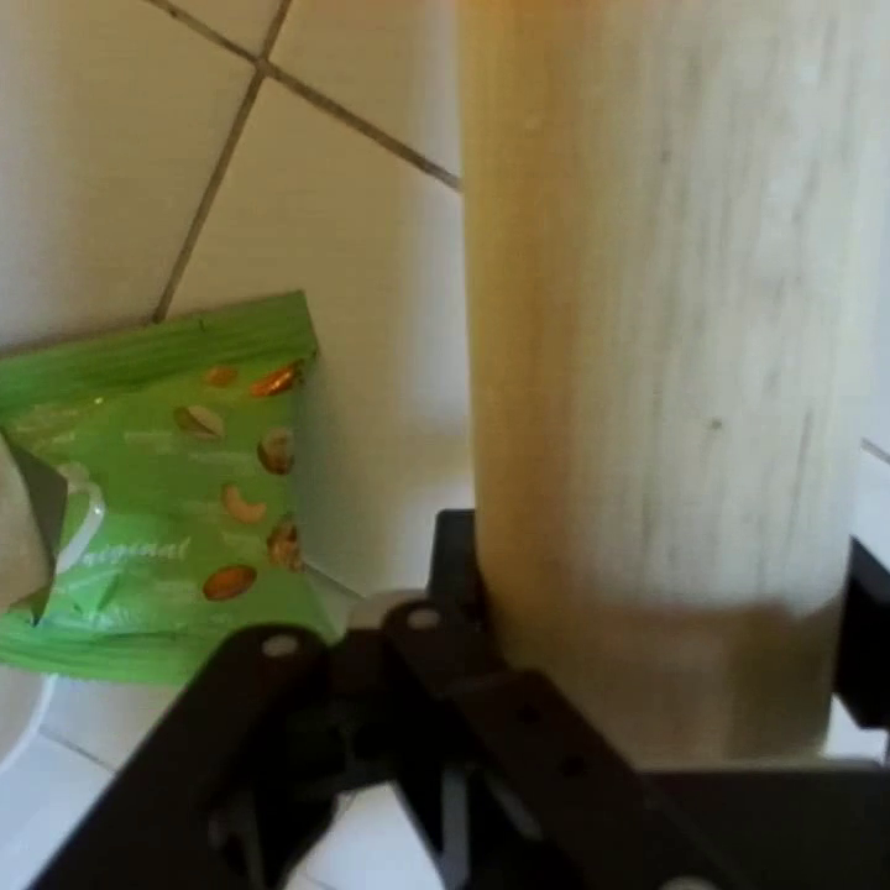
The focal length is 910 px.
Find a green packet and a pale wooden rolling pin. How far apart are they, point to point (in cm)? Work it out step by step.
Green packet: at (148, 409), depth: about 21.9 cm
Pale wooden rolling pin: at (676, 119), depth: about 10.6 cm
Offset across the image: about 10.6 cm
Depth offset = 21.9 - 10.6 = 11.3 cm
Total distance = sqrt(offset across the image^2 + depth offset^2) = sqrt(10.6^2 + 11.3^2) = 15.5 cm
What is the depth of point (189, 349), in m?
0.223
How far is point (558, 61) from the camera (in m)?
0.108
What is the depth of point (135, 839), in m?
0.085
